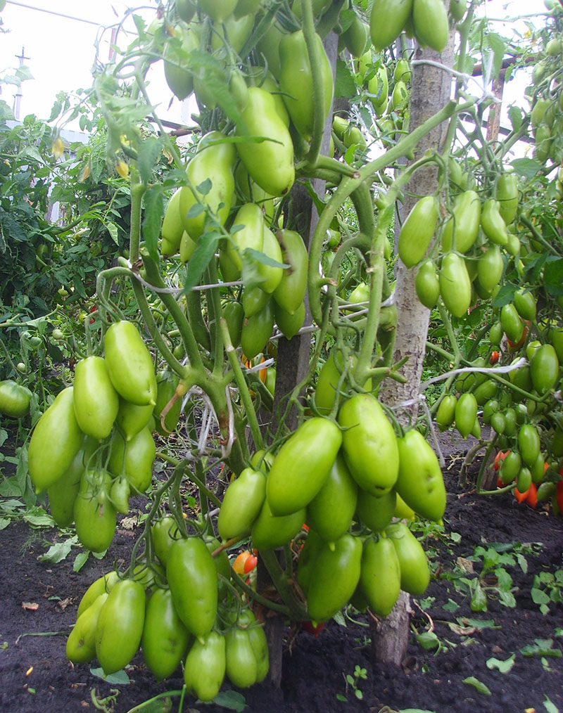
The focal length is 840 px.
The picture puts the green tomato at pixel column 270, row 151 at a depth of 721 millimetres.
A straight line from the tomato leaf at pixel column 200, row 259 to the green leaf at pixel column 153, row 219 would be 62 millimetres long.
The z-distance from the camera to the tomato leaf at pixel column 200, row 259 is 690 millimetres.
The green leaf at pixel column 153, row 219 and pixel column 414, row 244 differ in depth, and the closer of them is the green leaf at pixel column 153, row 219.
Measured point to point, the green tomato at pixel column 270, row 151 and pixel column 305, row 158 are 129 millimetres apart.
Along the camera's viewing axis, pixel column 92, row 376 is 814 millimetres out.
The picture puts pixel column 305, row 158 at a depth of 843 millimetres.
